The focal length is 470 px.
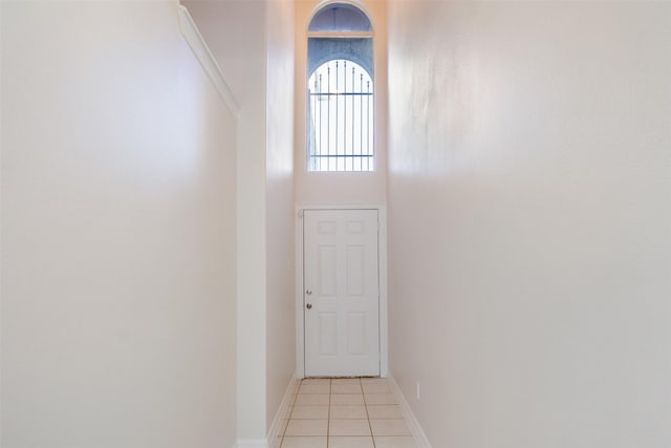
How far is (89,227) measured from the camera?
114cm

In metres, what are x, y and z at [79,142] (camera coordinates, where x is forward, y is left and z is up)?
(1.08, 0.59, 0.19)

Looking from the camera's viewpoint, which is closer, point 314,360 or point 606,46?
point 606,46

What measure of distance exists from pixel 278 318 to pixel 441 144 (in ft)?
6.55

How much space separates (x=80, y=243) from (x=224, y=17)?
2626 millimetres

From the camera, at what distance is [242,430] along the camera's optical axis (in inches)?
123

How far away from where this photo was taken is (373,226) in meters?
5.32

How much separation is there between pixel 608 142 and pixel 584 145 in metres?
0.10

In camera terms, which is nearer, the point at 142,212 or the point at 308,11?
the point at 142,212

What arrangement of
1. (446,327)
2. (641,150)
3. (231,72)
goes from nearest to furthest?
(641,150), (446,327), (231,72)

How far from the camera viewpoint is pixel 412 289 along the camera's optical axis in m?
3.60

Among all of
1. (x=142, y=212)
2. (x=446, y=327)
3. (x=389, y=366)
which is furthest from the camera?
(x=389, y=366)

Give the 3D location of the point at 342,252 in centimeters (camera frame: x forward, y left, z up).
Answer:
(532, -8, -32)

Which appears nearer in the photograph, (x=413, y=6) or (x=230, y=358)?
(x=230, y=358)

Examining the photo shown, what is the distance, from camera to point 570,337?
1216 mm

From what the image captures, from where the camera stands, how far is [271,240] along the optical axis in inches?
136

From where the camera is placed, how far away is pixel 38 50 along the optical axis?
92 cm

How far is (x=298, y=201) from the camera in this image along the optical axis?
5.33 m

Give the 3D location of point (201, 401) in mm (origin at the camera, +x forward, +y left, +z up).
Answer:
(2254, 645, -855)

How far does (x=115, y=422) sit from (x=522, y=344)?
4.11 ft

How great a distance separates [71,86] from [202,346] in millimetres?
1542

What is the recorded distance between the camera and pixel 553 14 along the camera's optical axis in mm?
1291

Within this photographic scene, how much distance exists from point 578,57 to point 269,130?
2.48 metres
